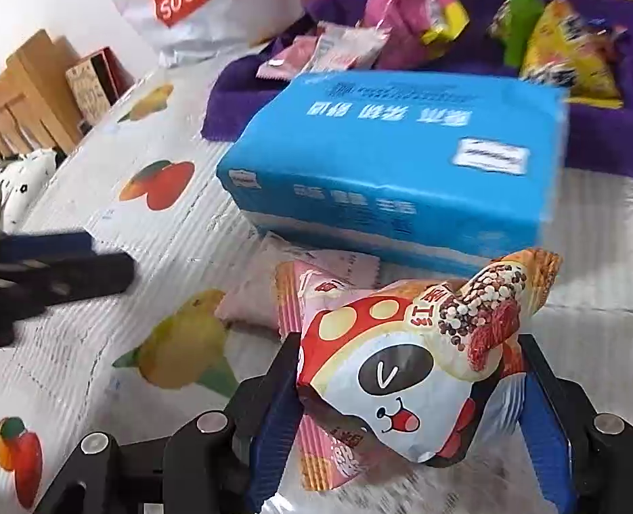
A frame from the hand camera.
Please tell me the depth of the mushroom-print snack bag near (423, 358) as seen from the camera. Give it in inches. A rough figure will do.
3 in.
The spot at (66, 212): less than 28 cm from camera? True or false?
False.
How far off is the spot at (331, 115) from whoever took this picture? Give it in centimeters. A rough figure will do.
18 cm.
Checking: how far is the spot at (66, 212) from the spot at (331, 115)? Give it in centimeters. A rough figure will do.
31 cm.
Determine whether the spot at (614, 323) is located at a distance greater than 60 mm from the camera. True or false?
True.
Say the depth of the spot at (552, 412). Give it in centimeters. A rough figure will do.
7 cm.
